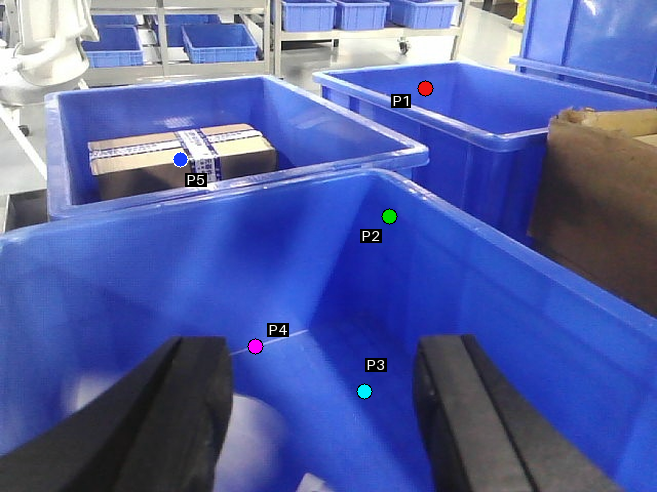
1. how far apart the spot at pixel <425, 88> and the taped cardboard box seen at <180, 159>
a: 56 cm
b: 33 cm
a: 56 cm
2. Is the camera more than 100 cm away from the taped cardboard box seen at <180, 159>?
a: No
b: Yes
a: No
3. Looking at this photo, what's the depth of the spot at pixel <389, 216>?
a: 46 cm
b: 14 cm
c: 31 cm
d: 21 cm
a: 46 cm
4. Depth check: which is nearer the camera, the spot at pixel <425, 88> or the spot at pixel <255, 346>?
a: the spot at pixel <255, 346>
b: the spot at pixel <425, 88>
a: the spot at pixel <255, 346>
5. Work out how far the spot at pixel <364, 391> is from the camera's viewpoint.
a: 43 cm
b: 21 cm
a: 43 cm
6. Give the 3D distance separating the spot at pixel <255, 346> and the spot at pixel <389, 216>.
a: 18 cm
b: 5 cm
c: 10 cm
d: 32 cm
a: 18 cm
